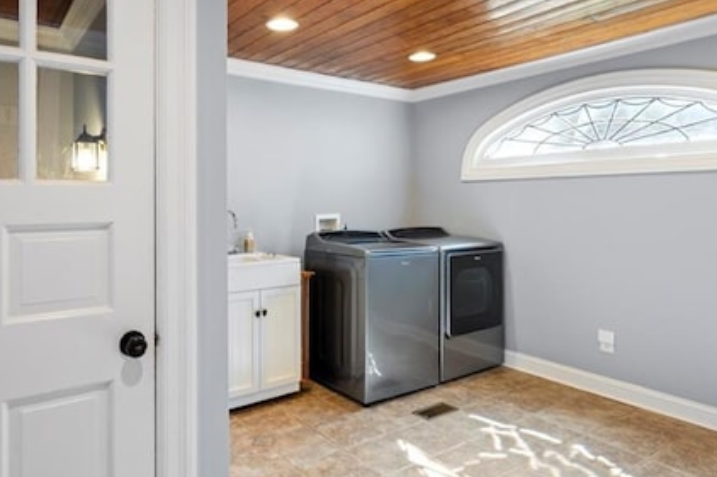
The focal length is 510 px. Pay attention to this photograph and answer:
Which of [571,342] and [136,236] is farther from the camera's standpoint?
[571,342]

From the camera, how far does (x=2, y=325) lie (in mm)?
1129

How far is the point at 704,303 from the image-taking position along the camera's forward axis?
326cm

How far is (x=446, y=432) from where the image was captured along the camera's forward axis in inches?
119

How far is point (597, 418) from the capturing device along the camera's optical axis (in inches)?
130

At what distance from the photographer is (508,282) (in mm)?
4133

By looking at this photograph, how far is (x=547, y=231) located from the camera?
12.8 feet

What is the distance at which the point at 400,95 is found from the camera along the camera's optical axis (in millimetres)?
4598

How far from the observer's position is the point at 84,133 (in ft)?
4.11

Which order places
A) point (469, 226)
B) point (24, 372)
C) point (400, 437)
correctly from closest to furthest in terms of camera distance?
point (24, 372) < point (400, 437) < point (469, 226)

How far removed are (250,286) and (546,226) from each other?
219 cm

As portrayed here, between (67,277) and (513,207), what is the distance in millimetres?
3437

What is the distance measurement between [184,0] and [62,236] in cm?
72

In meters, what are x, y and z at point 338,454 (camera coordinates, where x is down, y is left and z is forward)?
(1.10, 0.12, 2.69)

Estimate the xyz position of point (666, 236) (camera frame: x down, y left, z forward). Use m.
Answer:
(-0.03, -1.84, 3.36)

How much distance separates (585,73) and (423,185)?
62.2 inches

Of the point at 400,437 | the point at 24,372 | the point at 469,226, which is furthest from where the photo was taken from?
the point at 469,226

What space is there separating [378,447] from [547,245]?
1.98m

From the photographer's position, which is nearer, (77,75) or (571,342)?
(77,75)

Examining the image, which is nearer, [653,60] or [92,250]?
[92,250]

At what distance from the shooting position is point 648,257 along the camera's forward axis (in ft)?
11.3

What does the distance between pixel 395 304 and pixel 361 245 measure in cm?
46

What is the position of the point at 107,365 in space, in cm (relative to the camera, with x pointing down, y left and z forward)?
(34, 67, 129)
